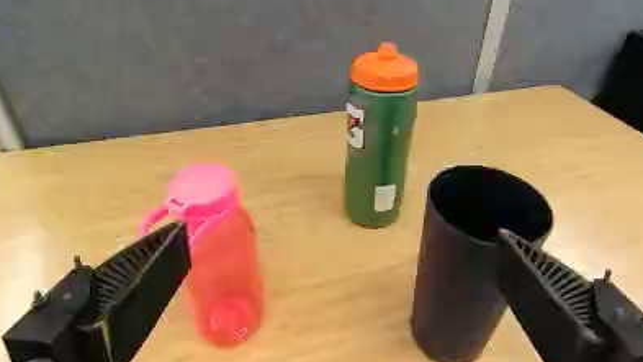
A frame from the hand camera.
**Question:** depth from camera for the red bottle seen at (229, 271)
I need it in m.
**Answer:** 0.317 m.

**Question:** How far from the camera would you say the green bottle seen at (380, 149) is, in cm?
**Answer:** 41.9 cm.

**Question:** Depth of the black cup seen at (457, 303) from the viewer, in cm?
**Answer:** 29.6 cm.

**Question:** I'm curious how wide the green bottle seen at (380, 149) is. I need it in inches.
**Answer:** 2.8 in.

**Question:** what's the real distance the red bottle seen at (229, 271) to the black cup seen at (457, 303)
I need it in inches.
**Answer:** 7.2 in.

